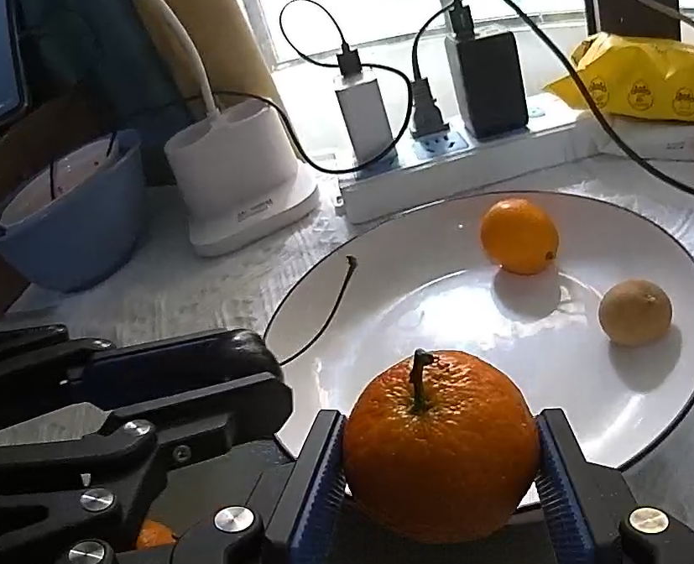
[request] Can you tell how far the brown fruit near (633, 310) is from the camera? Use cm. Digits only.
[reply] 16.5
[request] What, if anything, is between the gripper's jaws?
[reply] An orange citrus fruit with a stem
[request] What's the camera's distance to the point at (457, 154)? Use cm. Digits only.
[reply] 30.9
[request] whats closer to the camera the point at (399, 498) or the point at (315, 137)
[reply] point at (399, 498)
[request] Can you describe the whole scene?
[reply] A gripper is at work over a table with a pale covering, where a white plate with a dark rim holds small round fruits. Behind the plate are a white power strip with chargers plugged in, a white device, a blue bowl and a yellow packet. Bright light comes in from the back.
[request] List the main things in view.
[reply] Gripper, round fruits, plate, power strip, chargers, cables, blue bowl, white device, yellow packet
